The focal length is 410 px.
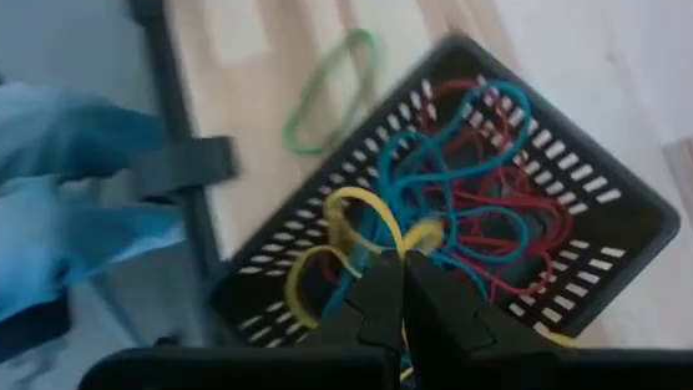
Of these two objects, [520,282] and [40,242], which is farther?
[40,242]

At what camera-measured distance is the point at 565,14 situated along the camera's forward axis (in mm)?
208

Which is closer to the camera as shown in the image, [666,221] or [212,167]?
[666,221]

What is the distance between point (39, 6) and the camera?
1194 millimetres

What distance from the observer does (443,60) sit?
0.164 metres

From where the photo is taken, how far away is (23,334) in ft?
1.937

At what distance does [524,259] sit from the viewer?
0.189m

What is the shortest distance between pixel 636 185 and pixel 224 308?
167mm

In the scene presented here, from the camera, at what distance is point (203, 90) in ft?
0.787

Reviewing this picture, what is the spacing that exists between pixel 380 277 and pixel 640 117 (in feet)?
0.610

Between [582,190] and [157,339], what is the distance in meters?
1.082

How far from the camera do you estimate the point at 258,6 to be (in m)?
0.240

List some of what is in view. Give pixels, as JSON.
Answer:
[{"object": "yellow rubber band", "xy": [352, 213]}]

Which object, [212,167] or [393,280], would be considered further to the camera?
[212,167]

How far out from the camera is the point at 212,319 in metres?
0.167

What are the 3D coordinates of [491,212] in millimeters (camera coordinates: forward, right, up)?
(189, 69, -8)

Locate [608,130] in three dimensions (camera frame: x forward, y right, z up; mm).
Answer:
(198, 132, 33)

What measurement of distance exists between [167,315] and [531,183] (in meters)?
1.031
